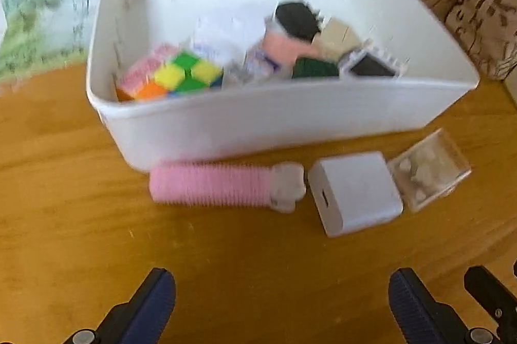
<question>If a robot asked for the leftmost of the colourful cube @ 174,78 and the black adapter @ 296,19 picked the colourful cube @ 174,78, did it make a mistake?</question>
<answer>no</answer>
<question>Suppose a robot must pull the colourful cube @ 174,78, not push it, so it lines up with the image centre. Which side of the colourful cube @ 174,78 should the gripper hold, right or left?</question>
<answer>right</answer>
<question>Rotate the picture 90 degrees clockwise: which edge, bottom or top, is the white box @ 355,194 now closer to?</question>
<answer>bottom</answer>
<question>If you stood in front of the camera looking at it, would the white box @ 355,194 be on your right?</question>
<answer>no</answer>
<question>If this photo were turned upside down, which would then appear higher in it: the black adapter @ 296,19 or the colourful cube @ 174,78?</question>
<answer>the colourful cube</answer>
